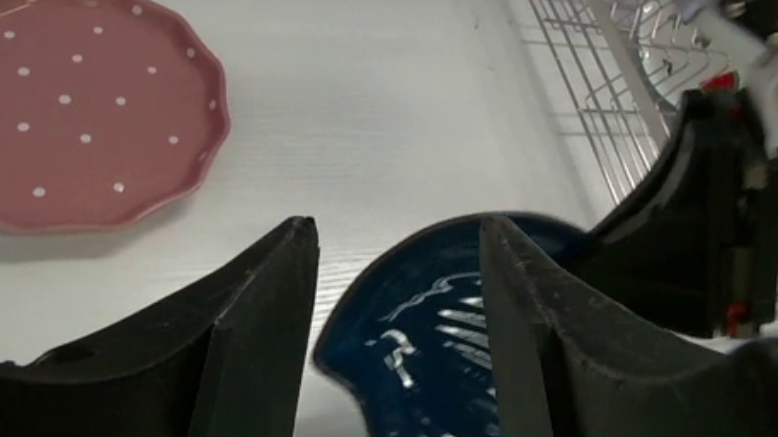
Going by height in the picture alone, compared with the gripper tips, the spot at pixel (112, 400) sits lower.
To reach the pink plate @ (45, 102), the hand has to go left.
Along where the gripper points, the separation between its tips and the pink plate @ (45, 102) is 20cm.
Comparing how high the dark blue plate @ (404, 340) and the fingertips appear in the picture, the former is lower.
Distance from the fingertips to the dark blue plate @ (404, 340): 15cm.
